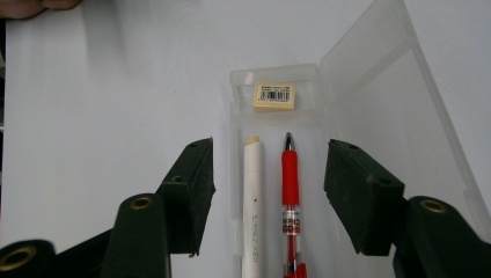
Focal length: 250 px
Input: Give the depth of the small eraser @ column 273, row 94 relative to the camera. Write numbers in words.
Output: Twenty centimetres
Input: What would you say the width of the small eraser @ column 273, row 94 is? Write numbers in words.
Output: Three centimetres
Input: Checking: how far is the small eraser @ column 273, row 94 from the white pen @ column 253, row 257? Write numbers in words.
Output: Twelve centimetres
